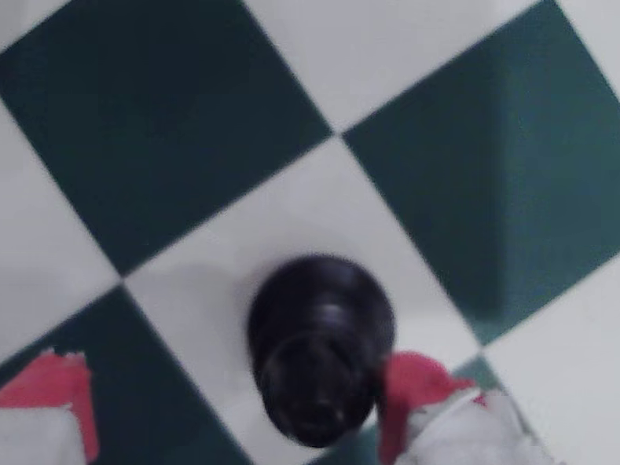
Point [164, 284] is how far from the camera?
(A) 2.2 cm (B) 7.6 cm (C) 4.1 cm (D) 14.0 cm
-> (D)
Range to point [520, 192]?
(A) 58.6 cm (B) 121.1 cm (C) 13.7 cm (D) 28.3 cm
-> (C)
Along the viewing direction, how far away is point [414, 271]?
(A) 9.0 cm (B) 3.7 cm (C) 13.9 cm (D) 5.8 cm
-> (C)
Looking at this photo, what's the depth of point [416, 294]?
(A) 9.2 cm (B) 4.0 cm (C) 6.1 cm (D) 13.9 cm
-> (D)
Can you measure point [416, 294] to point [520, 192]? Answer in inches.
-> 0.8 in
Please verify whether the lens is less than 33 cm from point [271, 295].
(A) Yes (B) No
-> (A)
